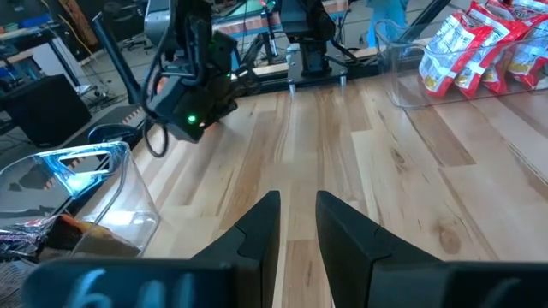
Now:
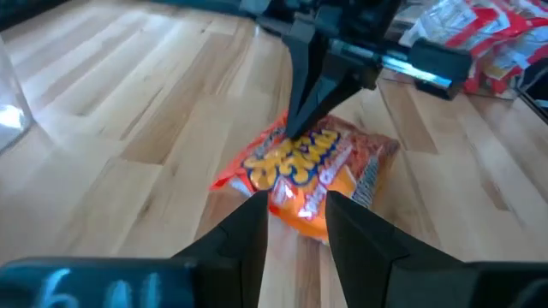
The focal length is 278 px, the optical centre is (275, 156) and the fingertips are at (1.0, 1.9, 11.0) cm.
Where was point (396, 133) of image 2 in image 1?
[430, 154]
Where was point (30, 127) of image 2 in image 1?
[159, 221]
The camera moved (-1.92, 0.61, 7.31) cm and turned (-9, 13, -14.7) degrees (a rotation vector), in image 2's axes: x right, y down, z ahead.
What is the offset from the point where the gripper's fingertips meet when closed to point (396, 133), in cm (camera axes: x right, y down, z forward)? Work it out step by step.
In image 1: (430, 154)
Lens distortion: small
Corrected for the turn = (430, 154) rotated by (9, -13, 14.7) degrees = (358, 141)
Shift in x = 358 − 396 = -38 px
Pixels from centre = 358 − 275 = 83 px
Depth = (focal length × move right − pixels from centre × move ahead) / shift = (278 × (-1.92) − 83 × 7.31) / (-38) = (-533.76 − 606.73) / (-38) = -1140.49 / (-38) = 30.0 cm
Right of the camera = (x − centre x) × depth / focal length = (396 − 275) × 30.0 / 278 = 13.1 cm
Down from the camera = (y − centre y) × depth / focal length = (133 − 156) × 30.0 / 278 = -2.5 cm
Offset = (right, down, depth) − fingertips = (13.1, -2.5, 30.0) − (1.0, 1.9, 11.0) = (12.1, -4.4, 19.0) cm
Between the fingers? no
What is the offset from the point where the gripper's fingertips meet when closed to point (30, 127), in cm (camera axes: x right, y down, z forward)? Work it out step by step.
In image 1: (159, 221)
Lens distortion: small
Corrected for the turn = (159, 221) rotated by (9, -13, 14.7) degrees = (70, 139)
Shift in x = 70 − 30 = 40 px
Pixels from centre = 70 − 275 = -205 px
Depth = (focal length × move right − pixels from centre × move ahead) / shift = (278 × (-1.92) − (-205) × 7.31) / 40 = (-533.76 − (-1498.55)) / 40 = 964.79 / 40 = 24.1 cm
Right of the camera ≈ -21.6 cm
Down from the camera ≈ -2.5 cm
Offset = (right, down, depth) − fingertips = (-21.6, -2.5, 24.1) − (1.0, 1.9, 11.0) = (-22.6, -4.4, 13.1) cm
Between the fingers? no
